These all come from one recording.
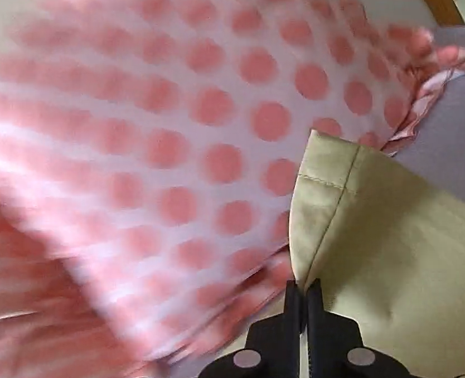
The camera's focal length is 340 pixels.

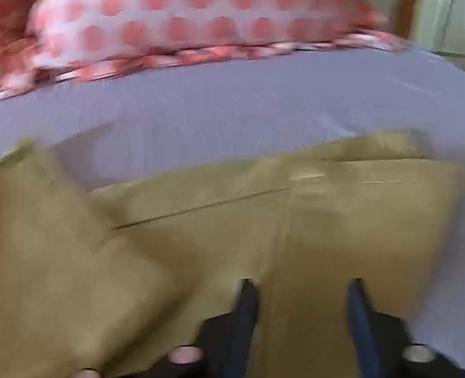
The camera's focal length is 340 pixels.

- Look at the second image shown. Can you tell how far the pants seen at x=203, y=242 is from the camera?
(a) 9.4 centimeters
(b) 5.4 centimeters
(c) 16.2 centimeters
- c
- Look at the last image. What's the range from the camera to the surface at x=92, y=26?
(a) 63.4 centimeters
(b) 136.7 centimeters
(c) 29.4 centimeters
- c
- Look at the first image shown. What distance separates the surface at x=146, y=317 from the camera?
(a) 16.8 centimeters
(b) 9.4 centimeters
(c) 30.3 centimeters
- c
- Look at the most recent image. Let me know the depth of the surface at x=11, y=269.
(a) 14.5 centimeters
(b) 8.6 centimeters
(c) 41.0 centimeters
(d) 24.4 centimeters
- a
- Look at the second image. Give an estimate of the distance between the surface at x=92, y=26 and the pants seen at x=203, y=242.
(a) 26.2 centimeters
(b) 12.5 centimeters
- a
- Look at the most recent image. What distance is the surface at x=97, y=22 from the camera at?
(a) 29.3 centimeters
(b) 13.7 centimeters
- a
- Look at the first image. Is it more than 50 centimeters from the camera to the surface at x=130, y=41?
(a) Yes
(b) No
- b
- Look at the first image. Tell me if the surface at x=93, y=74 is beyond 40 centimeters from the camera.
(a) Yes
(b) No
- b
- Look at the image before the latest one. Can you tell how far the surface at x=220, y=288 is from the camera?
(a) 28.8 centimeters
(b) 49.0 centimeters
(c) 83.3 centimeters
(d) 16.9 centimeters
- a
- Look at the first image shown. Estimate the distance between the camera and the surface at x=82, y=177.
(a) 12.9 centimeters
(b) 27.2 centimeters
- b
